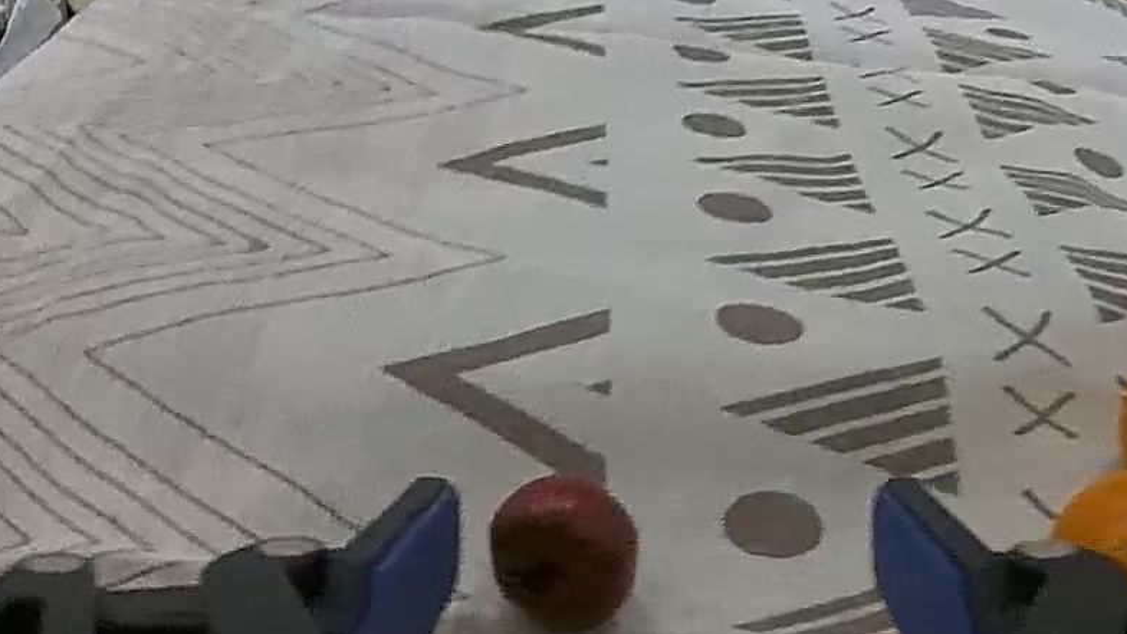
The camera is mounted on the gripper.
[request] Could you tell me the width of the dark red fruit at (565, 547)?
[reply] 23 millimetres
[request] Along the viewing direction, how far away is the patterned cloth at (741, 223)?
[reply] 262 millimetres
